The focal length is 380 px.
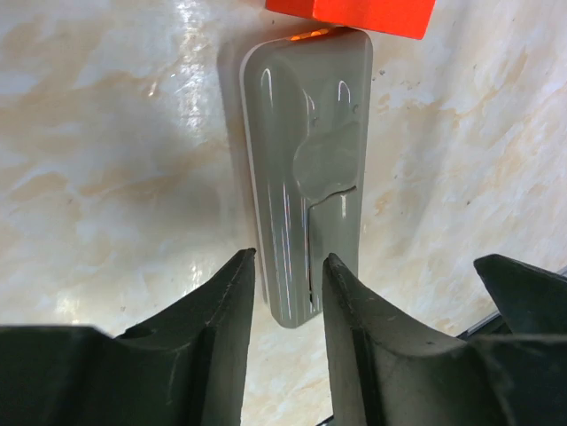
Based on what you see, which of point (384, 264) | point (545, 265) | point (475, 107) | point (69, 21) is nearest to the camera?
point (69, 21)

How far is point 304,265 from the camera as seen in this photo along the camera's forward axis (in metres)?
0.162

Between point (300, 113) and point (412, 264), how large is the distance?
0.591ft

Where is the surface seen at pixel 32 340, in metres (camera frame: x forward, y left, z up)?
(0.033, 0.022, -0.011)

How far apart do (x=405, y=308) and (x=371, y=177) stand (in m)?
0.148

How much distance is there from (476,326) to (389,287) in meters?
0.233

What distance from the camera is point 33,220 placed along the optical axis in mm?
113

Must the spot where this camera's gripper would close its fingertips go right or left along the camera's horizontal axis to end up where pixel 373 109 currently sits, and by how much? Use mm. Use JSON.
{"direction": "right", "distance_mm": 39}

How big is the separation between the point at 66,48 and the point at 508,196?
0.314 meters

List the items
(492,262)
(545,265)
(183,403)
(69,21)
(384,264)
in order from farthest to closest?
1. (545,265)
2. (384,264)
3. (492,262)
4. (69,21)
5. (183,403)

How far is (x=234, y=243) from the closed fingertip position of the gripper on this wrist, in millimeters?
26

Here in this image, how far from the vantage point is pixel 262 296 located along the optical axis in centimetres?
19.2

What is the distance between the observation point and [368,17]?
11.3 cm

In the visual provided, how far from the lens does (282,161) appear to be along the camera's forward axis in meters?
0.129

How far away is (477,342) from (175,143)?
110 millimetres

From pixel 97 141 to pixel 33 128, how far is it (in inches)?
0.65

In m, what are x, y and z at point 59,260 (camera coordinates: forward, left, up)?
(0.124, 0.073, -0.015)

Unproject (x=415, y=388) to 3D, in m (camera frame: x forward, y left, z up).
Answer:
(0.049, -0.017, -0.023)

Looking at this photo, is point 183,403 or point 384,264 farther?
point 384,264

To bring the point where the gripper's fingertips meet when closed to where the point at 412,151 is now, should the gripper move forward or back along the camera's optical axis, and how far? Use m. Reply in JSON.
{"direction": "forward", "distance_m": 0.053}

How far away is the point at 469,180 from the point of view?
0.254 meters

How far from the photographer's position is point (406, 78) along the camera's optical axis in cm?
17.2

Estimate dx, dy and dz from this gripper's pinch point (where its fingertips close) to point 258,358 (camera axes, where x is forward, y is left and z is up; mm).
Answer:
(67, 15, -63)

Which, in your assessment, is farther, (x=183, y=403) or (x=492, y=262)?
(x=492, y=262)

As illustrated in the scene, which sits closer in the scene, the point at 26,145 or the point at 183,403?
the point at 183,403

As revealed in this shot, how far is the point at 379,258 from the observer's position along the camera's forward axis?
237mm

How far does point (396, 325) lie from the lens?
3.14 inches
